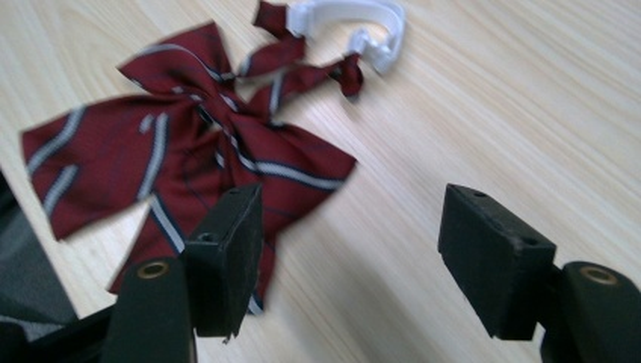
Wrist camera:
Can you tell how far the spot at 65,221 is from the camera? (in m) That's 0.147 meters.
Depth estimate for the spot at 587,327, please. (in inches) Its depth is about 2.0 inches.
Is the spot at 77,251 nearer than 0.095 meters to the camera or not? No.
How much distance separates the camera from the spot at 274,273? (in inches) About 5.5 inches.
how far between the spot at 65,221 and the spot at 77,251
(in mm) It's about 15 millimeters.
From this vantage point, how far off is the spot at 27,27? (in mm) 197 millimeters.
